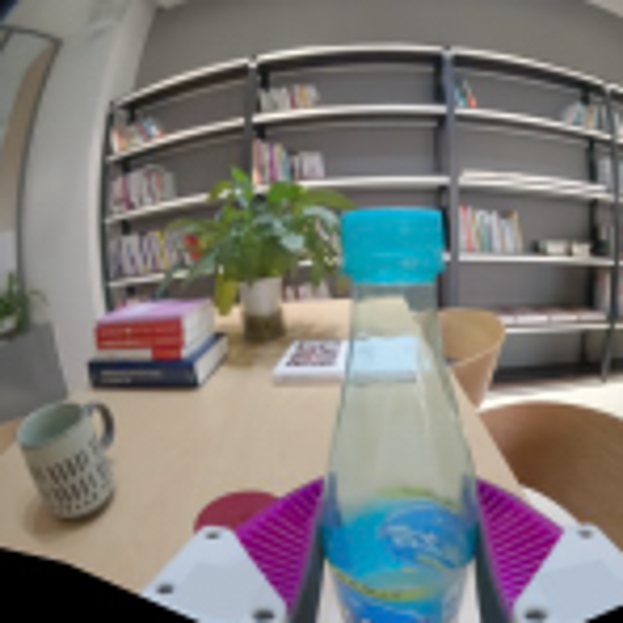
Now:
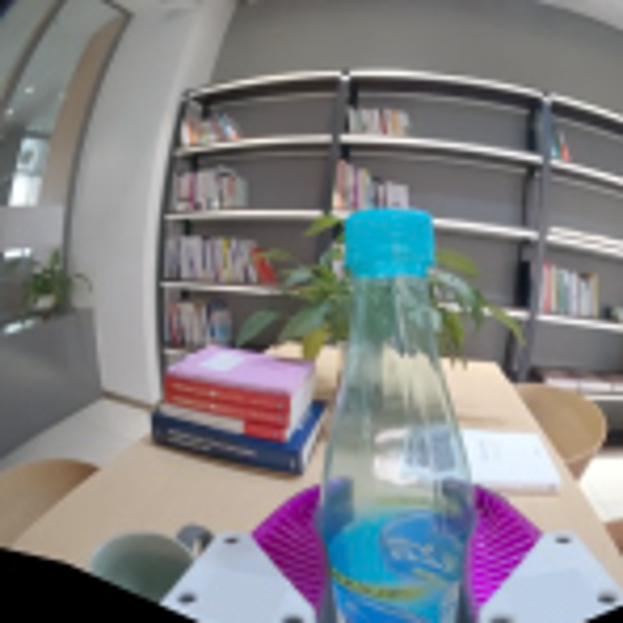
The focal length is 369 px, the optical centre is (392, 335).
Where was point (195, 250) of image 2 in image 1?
[134, 247]
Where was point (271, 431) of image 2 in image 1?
[171, 352]
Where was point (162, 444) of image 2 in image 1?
[97, 386]
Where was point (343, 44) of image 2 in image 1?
[252, 32]
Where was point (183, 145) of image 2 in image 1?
[113, 151]
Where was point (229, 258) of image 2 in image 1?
[165, 248]
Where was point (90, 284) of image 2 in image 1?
[45, 298]
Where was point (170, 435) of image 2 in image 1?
[102, 376]
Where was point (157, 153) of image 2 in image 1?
[92, 165]
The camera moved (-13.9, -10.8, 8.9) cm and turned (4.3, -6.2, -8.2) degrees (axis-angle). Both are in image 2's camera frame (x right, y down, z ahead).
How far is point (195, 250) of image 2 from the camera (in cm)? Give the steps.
In image 1: (134, 247)
Lens distortion: too large to triangulate
Depth ≈ 196.3 cm
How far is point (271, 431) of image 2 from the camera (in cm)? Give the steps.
In image 1: (171, 352)
Lens distortion: too large to triangulate
Depth ≈ 46.2 cm
